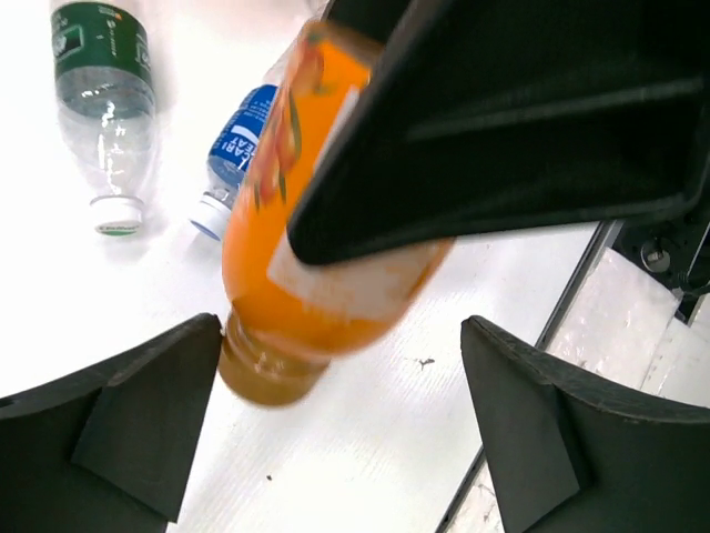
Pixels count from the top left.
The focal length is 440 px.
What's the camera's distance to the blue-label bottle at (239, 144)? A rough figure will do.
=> About 30 centimetres
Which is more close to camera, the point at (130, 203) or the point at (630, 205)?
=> The point at (630, 205)
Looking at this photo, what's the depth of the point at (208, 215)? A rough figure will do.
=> About 30 centimetres
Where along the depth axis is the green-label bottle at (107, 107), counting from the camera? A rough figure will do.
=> About 30 centimetres
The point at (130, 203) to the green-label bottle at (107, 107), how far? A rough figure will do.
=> About 7 centimetres
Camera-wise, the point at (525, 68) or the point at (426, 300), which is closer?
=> The point at (525, 68)
